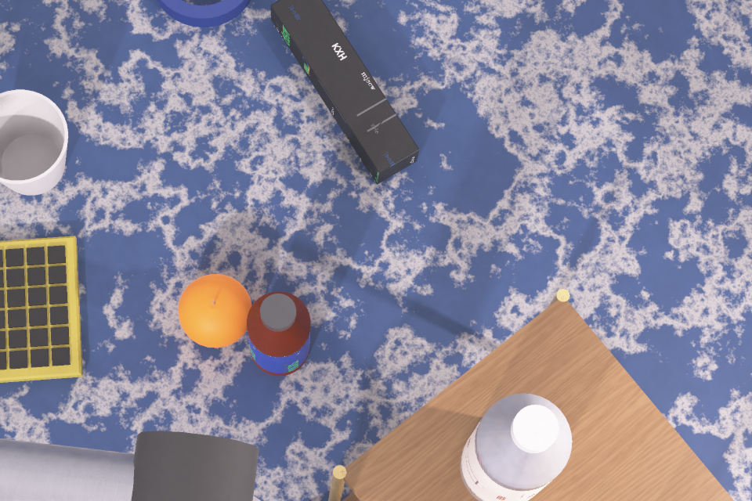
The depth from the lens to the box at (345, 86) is 1.70 meters.
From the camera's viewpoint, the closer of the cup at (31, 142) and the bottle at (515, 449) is the bottle.
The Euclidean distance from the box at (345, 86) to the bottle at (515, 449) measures 0.58 meters.
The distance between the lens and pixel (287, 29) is 1.71 meters.
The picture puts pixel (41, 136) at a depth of 1.72 meters.
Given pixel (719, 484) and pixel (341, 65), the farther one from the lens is pixel (341, 65).
